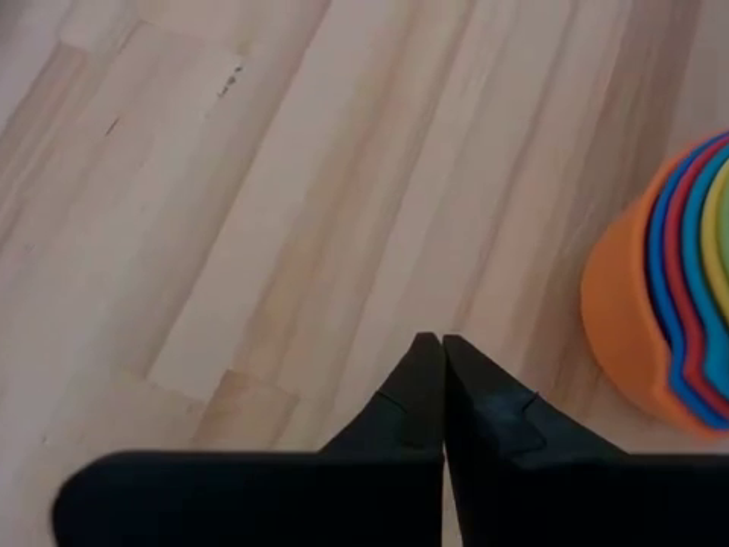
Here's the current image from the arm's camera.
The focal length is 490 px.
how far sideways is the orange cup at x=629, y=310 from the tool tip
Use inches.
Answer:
Taken left-right from the claw, the orange cup at x=629, y=310 is located 1.9 in to the right.
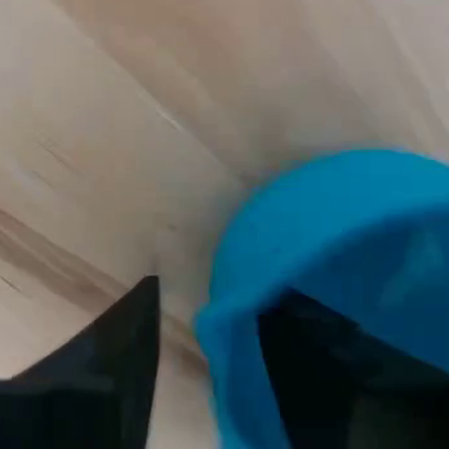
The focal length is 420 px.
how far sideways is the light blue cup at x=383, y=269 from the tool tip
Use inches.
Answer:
Taken left-right from the claw, the light blue cup at x=383, y=269 is located 1.8 in to the right.
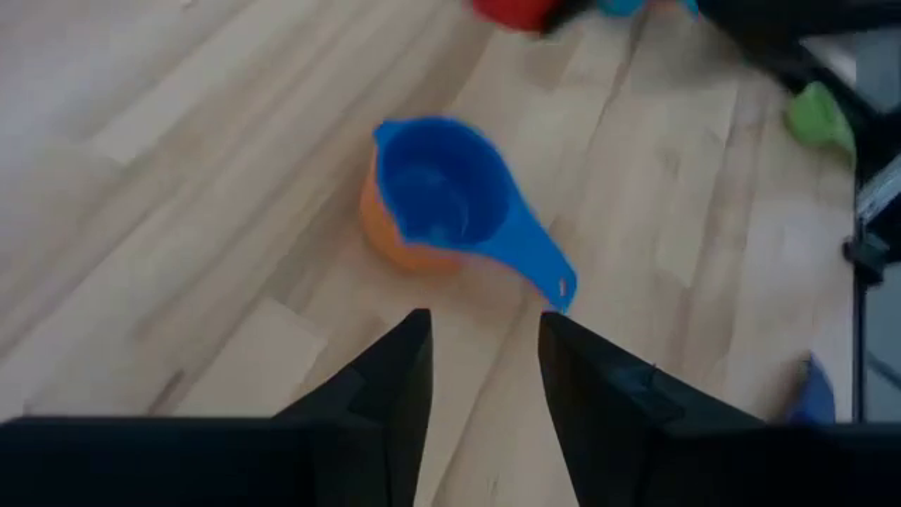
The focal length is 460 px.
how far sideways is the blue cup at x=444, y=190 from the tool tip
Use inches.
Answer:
Taken left-right from the claw, the blue cup at x=444, y=190 is located 0.6 in to the left.
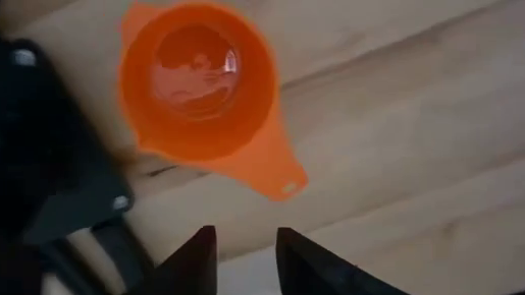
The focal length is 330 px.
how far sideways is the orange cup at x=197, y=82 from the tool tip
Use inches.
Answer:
Taken left-right from the claw, the orange cup at x=197, y=82 is located 1.0 in to the left.
